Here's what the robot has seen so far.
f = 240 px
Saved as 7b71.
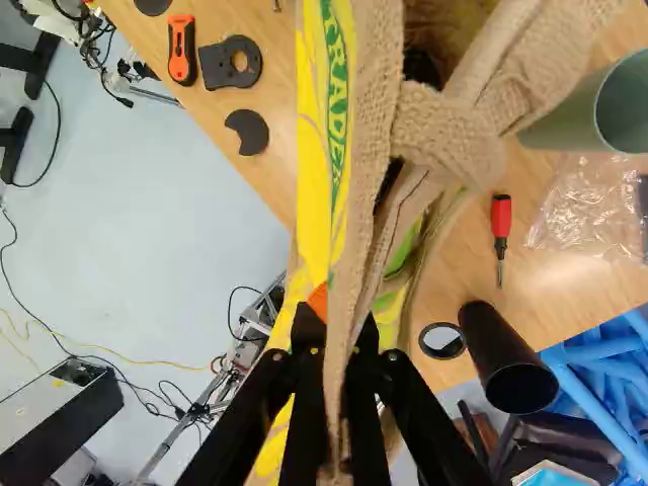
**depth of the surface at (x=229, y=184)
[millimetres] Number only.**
1236

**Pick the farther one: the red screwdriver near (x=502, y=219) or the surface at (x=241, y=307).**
surface at (x=241, y=307)

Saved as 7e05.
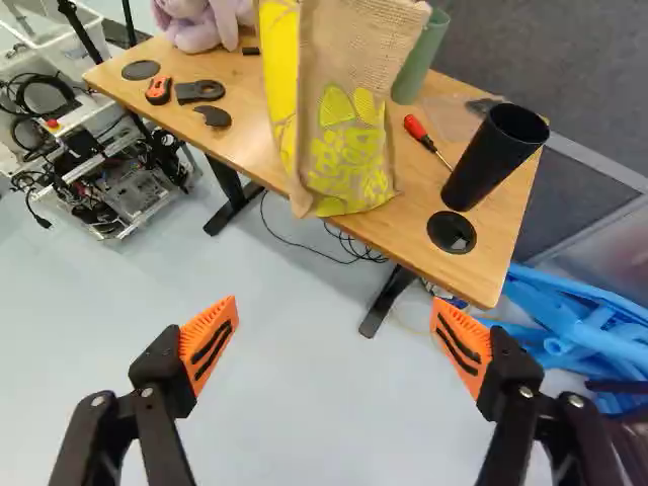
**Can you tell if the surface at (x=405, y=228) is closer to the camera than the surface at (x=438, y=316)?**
nope

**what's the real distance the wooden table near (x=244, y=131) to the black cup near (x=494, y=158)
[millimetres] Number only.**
487

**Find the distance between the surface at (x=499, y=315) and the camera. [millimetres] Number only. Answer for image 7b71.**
430

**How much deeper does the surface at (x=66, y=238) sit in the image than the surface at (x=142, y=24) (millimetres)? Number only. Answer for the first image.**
1171

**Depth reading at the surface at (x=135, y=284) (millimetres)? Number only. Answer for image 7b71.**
1592

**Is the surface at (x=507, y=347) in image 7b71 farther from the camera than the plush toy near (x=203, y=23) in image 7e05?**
nope

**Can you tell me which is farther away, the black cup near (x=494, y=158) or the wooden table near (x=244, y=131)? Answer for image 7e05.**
wooden table

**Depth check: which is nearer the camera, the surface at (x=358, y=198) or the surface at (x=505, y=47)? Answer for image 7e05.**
surface at (x=358, y=198)

